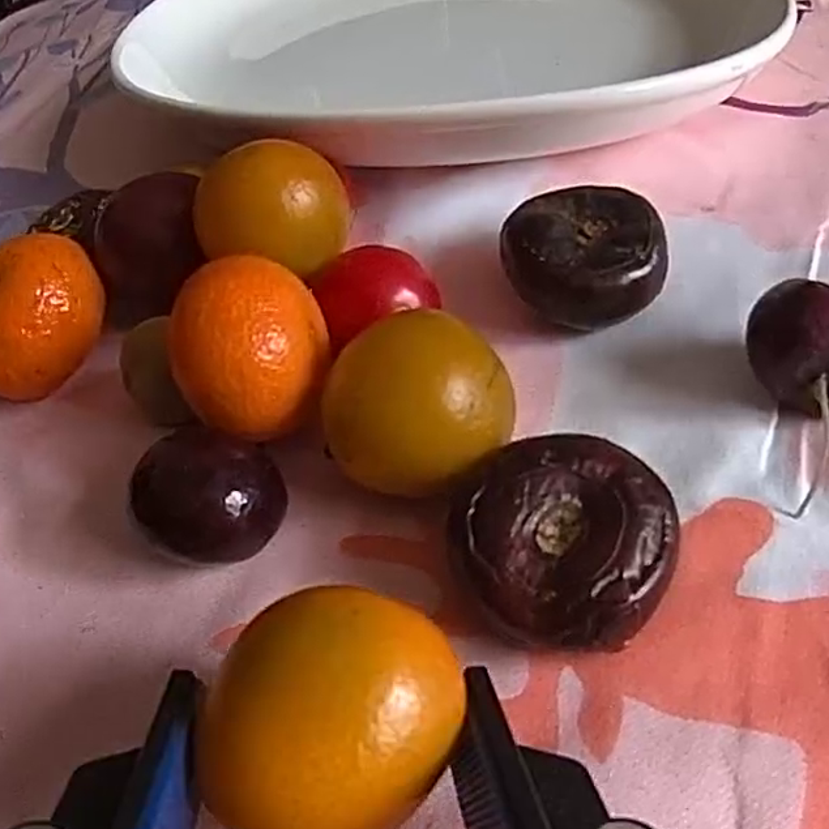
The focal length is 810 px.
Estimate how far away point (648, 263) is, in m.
0.167
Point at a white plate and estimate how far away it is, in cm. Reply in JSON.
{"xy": [456, 34], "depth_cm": 28.3}
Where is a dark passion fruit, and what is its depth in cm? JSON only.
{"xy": [564, 529], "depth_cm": 13.1}
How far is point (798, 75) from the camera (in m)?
0.235
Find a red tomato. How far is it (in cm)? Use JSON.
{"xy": [368, 282], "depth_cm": 17.0}
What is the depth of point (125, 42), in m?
0.270
